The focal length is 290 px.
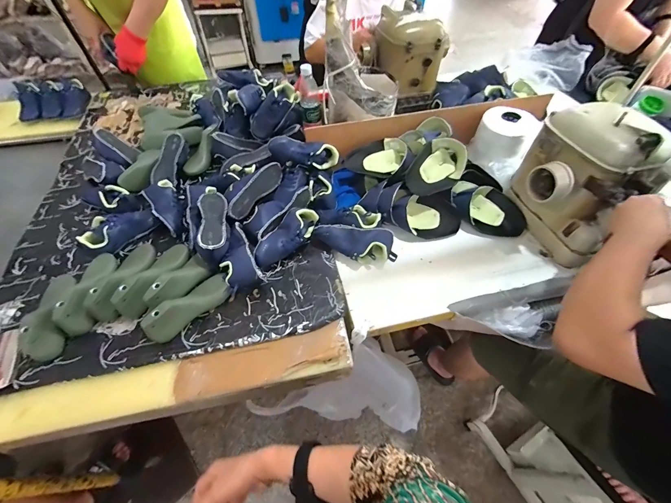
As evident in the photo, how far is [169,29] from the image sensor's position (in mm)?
1204

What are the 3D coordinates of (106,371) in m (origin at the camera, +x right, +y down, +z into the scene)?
(-0.458, 0.241, 0.582)

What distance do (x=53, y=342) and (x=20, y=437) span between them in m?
0.176

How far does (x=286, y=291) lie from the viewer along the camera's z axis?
675mm

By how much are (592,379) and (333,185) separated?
79.5 centimetres

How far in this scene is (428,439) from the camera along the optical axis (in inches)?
47.66

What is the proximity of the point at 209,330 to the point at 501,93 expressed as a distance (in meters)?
1.236

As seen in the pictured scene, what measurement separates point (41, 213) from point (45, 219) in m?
0.039

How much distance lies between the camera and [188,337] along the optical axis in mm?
616

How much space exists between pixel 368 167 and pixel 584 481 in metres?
1.029

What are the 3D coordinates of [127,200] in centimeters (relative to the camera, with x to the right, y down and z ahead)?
(-57.8, -14.1, 80.6)

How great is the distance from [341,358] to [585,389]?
1.862 feet

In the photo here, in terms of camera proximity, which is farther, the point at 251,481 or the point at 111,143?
the point at 111,143

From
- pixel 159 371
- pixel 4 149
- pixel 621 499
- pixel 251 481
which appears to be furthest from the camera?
pixel 4 149

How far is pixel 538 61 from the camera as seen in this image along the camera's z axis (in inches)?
53.82

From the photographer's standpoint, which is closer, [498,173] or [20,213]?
[498,173]

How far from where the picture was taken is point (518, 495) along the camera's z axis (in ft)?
3.757

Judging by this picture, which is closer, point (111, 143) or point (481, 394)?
point (111, 143)

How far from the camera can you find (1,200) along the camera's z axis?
102.5cm

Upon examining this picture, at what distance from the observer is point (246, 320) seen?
0.636 metres

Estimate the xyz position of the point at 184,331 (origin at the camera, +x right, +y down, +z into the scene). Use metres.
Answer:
(-0.323, 0.171, 0.622)

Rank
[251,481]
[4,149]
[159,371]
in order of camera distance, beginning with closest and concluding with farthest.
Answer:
[251,481]
[159,371]
[4,149]

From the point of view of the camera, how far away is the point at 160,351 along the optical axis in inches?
23.46
